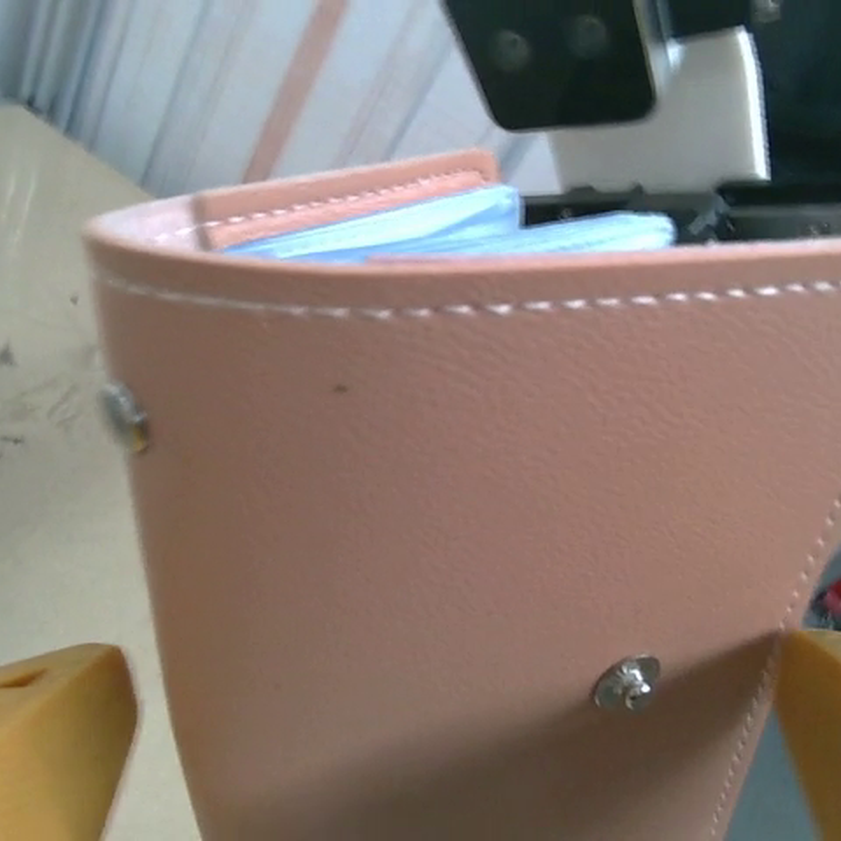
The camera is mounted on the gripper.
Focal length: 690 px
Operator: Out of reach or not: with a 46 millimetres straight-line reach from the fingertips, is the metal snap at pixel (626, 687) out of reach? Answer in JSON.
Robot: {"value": false}
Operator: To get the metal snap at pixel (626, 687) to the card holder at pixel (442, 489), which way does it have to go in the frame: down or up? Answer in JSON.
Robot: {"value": "up"}
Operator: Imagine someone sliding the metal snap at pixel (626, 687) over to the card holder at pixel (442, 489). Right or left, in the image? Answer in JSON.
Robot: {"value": "left"}
